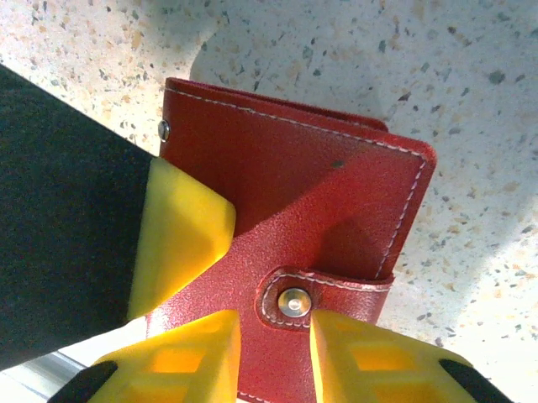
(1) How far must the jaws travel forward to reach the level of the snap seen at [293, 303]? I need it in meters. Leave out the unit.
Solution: 0.009
